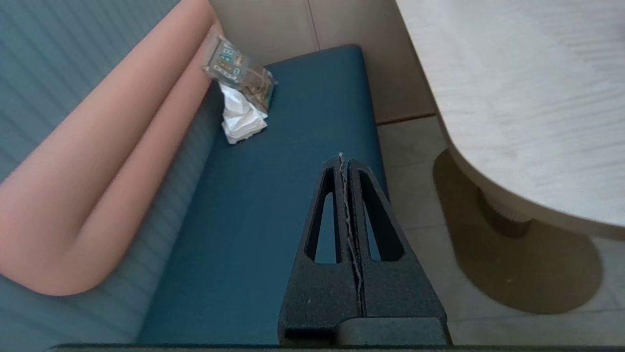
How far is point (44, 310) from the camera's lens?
1.776 ft

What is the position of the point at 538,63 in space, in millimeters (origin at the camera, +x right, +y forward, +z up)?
(313, 438, 157)

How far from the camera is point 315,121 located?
1.054 metres

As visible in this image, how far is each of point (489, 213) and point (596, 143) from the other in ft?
3.090

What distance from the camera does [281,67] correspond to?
1.422m

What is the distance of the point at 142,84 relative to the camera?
77.3 centimetres

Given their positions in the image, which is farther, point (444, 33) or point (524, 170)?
point (444, 33)

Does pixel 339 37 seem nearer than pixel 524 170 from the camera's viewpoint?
No

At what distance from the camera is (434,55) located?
52.1 centimetres

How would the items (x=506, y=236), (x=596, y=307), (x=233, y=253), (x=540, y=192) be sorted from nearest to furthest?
(x=540, y=192) < (x=233, y=253) < (x=596, y=307) < (x=506, y=236)

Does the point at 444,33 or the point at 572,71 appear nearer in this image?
the point at 572,71

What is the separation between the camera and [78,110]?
637 mm

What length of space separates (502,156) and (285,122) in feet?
2.707

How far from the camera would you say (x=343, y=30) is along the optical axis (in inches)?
56.46

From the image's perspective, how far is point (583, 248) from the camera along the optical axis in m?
1.039

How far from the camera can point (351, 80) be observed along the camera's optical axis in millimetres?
1183

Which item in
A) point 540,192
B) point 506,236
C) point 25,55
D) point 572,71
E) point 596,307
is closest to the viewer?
point 540,192

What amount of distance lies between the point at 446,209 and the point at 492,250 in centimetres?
22.9

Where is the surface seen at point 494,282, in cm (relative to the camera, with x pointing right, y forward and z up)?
(59.9, 103.7, -34.9)

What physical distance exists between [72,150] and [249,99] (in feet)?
2.050

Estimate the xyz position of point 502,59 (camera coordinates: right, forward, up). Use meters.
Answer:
(0.278, 0.464, 0.171)

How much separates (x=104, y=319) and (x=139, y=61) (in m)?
0.601

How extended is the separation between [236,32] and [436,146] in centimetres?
107.9
